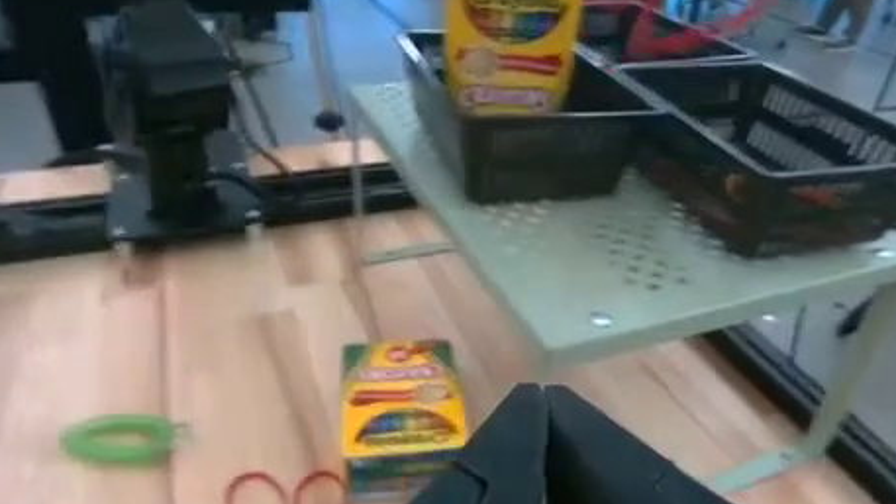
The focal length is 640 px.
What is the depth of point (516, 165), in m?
0.319
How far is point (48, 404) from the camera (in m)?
0.401
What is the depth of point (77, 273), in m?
0.516
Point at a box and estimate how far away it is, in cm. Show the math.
Location: (406, 434)
Edge pixels: (341, 419), (463, 411)
Apparent size = √((463 − 341)² + (419 − 411)²) = 122 px
Physical size ≈ 7.2 cm
Distance from the camera = focal length × physical size / apparent size = 640 × 7.2 / 122 = 37.8 cm
